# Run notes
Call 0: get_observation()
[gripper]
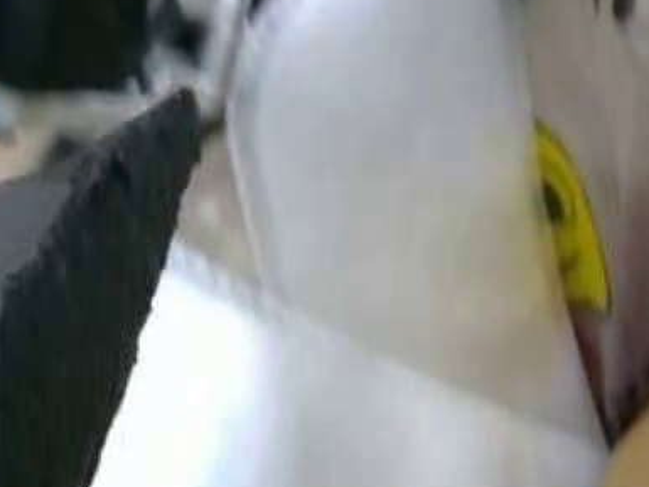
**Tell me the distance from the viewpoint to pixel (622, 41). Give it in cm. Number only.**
21.3

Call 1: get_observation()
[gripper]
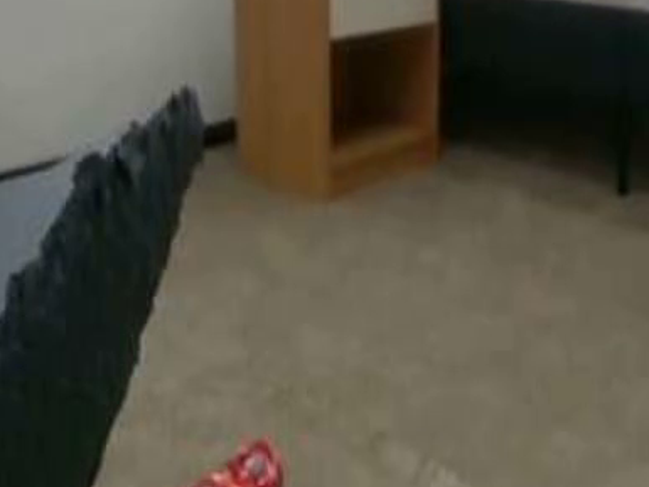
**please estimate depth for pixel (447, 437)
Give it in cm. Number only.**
108.5

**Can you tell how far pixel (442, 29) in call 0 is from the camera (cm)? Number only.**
23.0

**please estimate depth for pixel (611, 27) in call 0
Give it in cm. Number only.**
21.4

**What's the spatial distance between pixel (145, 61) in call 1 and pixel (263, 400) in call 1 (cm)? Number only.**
116.7

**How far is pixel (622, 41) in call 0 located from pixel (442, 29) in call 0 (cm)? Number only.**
5.1

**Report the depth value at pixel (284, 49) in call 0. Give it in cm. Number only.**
22.9

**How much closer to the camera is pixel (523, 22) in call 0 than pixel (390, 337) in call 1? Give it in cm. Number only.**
110.0

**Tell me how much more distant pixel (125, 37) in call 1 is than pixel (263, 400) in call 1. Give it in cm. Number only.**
93.8

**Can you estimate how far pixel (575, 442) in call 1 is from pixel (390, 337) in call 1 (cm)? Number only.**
36.3

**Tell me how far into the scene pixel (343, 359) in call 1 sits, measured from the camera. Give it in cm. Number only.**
127.8

